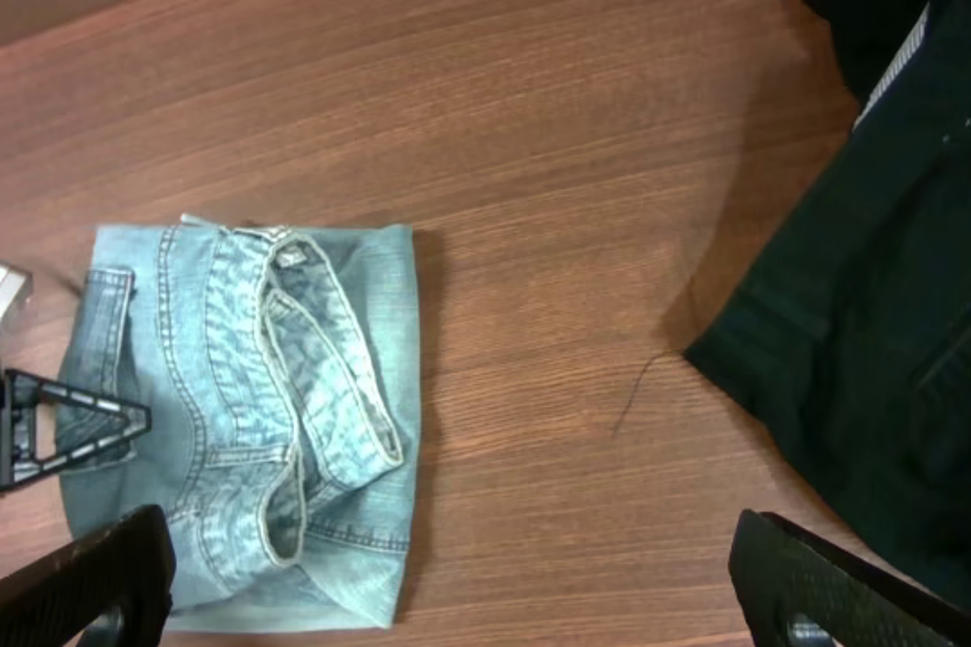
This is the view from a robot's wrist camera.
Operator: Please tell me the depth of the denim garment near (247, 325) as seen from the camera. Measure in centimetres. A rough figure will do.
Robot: 31 cm.
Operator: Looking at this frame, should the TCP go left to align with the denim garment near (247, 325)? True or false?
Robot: True.
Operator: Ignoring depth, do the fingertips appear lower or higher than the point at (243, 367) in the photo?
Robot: Lower.
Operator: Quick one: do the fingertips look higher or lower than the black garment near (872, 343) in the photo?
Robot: Lower.
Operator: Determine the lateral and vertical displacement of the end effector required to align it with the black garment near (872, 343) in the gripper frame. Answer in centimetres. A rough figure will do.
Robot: Right by 19 cm, down by 5 cm.
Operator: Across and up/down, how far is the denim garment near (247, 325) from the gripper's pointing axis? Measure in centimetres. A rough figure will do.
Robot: Left by 12 cm, down by 6 cm.
